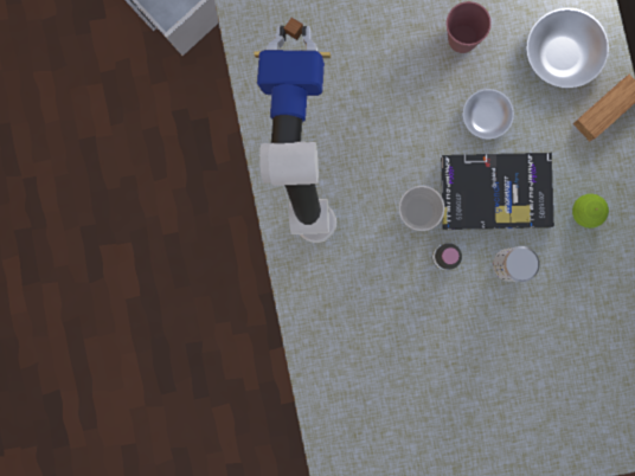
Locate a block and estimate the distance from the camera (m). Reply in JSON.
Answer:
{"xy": [609, 108], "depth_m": 1.290}

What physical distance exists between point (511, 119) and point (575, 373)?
1.727 feet

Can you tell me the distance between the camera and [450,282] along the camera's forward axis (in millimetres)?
1336

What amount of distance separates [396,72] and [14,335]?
151.5 centimetres

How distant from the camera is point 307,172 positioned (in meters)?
0.975

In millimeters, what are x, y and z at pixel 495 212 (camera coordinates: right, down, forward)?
(357, -51, 1309)

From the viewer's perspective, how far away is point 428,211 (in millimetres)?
1343

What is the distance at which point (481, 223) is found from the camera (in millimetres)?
1310

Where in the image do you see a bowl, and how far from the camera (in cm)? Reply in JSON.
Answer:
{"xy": [568, 47], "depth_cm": 133.6}

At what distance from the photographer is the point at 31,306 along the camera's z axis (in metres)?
2.150

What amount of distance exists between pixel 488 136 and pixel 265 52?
0.514 meters

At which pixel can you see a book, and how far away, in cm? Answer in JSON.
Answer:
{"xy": [498, 191], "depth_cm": 131.1}

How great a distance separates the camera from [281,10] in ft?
4.580

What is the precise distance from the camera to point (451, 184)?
1320 millimetres

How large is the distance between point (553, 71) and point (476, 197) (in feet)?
1.008

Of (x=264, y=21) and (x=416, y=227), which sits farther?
(x=264, y=21)

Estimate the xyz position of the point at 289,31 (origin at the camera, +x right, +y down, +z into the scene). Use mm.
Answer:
(-44, -334, 1074)

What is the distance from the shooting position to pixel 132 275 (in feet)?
6.977

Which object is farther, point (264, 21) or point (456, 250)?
point (264, 21)
